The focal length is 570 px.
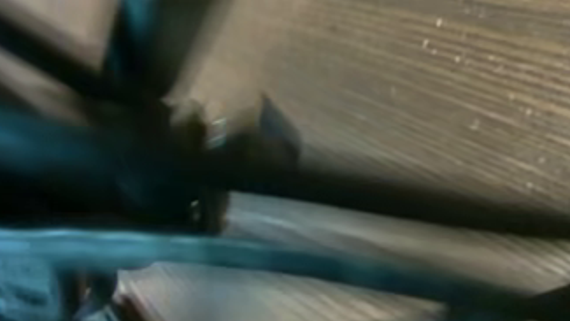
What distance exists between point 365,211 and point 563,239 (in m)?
0.10

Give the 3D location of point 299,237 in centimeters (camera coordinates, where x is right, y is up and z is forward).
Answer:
(0.9, -4.2, 31.6)

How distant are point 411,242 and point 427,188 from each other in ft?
0.09

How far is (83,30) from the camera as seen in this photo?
0.69 metres

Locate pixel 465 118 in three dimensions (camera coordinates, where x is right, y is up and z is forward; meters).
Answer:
(0.072, 0.017, 0.219)

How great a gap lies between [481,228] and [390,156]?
59mm

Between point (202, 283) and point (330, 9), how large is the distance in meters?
0.22

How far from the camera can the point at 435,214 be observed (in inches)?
9.16

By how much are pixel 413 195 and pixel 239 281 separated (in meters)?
0.17

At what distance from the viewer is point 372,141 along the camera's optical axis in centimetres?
26.7

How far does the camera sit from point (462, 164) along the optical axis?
0.724ft

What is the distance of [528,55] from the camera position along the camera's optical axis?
0.640 feet

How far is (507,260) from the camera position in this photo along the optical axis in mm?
202

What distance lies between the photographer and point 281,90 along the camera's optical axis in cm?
33.6

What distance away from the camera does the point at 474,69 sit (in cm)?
21.6

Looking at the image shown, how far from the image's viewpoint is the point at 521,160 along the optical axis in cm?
19.7

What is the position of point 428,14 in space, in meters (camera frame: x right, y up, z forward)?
(0.062, 0.063, 0.237)
